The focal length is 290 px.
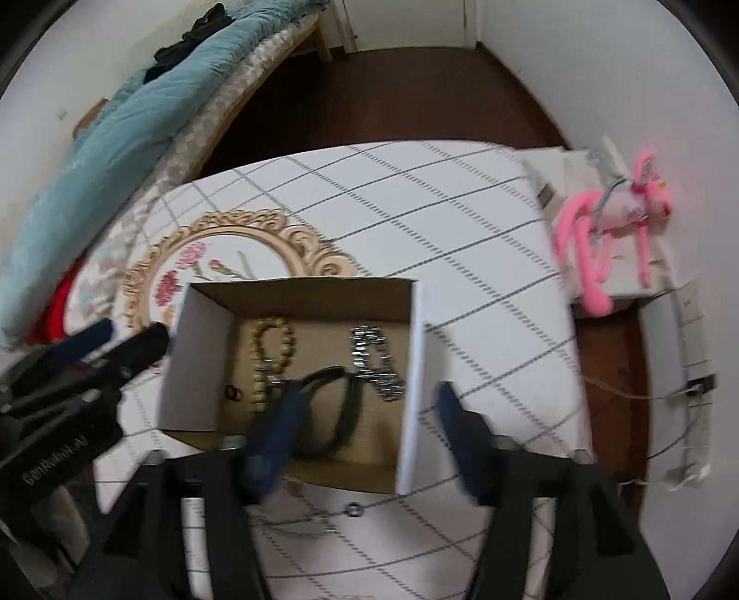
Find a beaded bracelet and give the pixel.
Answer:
(273,356)

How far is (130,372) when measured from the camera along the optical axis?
9.6 cm

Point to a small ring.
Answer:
[354, 509]

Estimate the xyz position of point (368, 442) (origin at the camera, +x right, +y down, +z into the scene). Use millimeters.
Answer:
(0, 96, 198)

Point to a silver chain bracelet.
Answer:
(377, 365)

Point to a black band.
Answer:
(344, 411)

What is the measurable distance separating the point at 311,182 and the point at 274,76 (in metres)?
1.988

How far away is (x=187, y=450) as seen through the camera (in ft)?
0.712

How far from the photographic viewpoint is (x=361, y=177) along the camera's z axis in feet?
0.950

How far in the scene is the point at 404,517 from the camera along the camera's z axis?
0.174m

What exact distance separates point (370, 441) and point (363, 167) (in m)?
0.279

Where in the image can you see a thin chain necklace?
(300, 522)

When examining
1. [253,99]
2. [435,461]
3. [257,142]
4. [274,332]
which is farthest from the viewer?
[253,99]

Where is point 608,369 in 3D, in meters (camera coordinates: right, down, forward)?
(0.629, 0.146, 0.538)

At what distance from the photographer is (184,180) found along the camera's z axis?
45.7 cm

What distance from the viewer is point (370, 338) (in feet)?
0.725

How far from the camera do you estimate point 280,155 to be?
100.6 centimetres

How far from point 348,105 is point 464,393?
1.370 m

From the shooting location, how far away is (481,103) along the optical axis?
968 millimetres

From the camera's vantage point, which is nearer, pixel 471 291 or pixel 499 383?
pixel 499 383

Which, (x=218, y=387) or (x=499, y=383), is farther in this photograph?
(x=218, y=387)

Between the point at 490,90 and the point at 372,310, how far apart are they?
151.0 centimetres

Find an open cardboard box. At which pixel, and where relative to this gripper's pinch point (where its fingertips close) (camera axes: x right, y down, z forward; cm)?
(414,369), offset (2.3, -0.8, 1.4)
